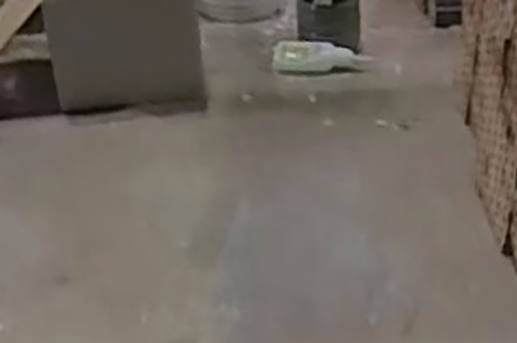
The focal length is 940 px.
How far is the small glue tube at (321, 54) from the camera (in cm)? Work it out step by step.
Edge pixels: (272, 55), (372, 60)
True size ~ 9.7 cm
Size in the image = sqrt((372 - 272)**2 + (60 - 55)**2) = 100 px
Distance = focal length * true size / size in the image = 940 * 9.7 / 100 = 91.2 cm
